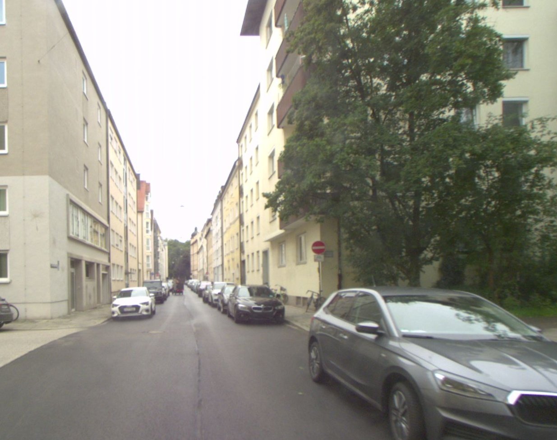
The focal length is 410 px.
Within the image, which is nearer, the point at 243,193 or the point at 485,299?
the point at 485,299

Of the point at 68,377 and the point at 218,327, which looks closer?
the point at 68,377

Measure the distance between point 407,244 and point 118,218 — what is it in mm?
25809

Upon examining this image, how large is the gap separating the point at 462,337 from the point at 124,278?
35169mm

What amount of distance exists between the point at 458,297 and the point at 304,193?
21.6 feet

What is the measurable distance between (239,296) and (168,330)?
390 centimetres

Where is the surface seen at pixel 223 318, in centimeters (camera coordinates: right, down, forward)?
(-252, 434, 1788)

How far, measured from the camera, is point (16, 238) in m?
15.4

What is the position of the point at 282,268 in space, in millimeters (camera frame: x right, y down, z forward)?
(51, 3017, 25657)

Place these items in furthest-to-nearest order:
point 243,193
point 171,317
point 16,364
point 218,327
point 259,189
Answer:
point 243,193 → point 259,189 → point 171,317 → point 218,327 → point 16,364

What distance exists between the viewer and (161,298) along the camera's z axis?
102ft

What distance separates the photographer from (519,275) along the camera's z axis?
18.2 meters

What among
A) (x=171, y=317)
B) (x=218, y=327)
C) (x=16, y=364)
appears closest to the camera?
(x=16, y=364)

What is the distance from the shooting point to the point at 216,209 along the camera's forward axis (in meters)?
70.8

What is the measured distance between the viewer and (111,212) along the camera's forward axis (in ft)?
99.5

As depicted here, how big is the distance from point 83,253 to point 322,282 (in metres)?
12.8

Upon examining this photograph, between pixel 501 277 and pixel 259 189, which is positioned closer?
pixel 501 277

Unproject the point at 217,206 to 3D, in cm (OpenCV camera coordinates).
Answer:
(-1042, -226, 6773)

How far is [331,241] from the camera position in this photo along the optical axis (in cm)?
1921

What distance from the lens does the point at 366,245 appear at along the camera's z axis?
49.6ft

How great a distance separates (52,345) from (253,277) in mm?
26526

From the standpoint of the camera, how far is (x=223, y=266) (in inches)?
2414

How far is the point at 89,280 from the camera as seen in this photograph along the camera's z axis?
23.4 meters
